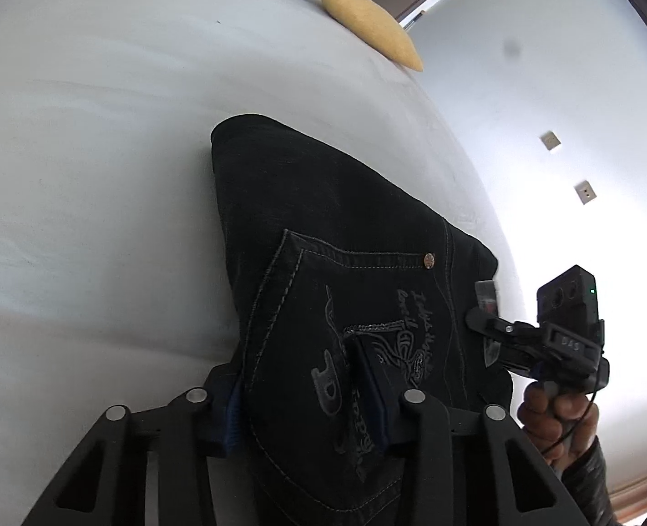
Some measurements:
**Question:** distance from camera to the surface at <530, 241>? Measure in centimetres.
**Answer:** 121 centimetres

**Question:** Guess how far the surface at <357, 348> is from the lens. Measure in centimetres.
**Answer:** 10 centimetres

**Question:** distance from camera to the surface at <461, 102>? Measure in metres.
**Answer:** 1.65 metres

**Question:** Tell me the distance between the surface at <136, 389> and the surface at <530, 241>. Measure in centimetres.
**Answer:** 163 centimetres

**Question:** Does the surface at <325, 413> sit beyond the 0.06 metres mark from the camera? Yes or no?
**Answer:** yes

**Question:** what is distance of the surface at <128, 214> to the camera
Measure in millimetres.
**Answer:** 114 millimetres

